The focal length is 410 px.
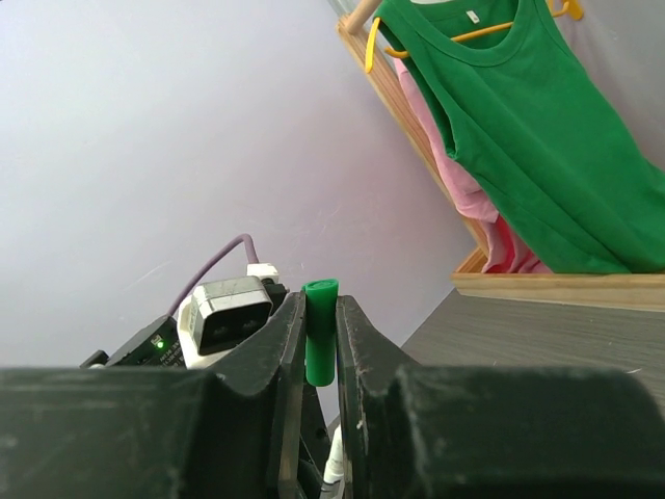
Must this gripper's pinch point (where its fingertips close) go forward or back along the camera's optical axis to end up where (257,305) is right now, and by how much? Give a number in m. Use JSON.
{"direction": "forward", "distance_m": 0.085}

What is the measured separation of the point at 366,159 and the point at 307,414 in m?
0.733

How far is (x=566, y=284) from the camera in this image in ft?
2.000

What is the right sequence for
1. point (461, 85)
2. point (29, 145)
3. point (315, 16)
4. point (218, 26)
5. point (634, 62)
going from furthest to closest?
1. point (315, 16)
2. point (218, 26)
3. point (29, 145)
4. point (634, 62)
5. point (461, 85)

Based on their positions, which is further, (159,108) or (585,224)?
(159,108)

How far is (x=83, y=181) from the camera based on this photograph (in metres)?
0.702

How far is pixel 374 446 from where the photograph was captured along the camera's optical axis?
0.054 m

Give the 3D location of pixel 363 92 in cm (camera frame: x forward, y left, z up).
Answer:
(89.3, -7.9, 35.6)

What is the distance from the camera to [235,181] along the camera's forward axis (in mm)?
795

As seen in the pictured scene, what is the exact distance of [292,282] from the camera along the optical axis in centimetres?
83.2

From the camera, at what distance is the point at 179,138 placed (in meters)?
0.759

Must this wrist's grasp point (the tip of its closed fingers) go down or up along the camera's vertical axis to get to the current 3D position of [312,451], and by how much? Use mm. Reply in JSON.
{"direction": "down", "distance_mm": 89}

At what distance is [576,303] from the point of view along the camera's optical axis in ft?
2.028

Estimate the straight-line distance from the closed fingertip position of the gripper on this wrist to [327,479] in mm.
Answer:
96

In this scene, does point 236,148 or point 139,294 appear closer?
point 139,294

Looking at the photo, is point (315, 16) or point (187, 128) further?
point (315, 16)

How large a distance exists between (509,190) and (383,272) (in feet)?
1.375

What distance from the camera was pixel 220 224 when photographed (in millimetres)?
784

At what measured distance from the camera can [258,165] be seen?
31.96 inches

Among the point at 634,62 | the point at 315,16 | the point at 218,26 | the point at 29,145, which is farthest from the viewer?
the point at 315,16

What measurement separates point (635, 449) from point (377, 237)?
2.876ft

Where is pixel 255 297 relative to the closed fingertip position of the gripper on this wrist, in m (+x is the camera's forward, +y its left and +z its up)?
(0.086, 0.039, -0.007)

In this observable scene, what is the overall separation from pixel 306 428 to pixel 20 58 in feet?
2.588

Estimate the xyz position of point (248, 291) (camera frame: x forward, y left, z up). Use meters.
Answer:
(0.238, 0.045, -0.022)

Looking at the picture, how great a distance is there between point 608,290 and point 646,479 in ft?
2.113

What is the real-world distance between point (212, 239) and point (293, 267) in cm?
16.7

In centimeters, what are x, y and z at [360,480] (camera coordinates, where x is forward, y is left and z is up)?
(7.1, -0.6, -4.0)
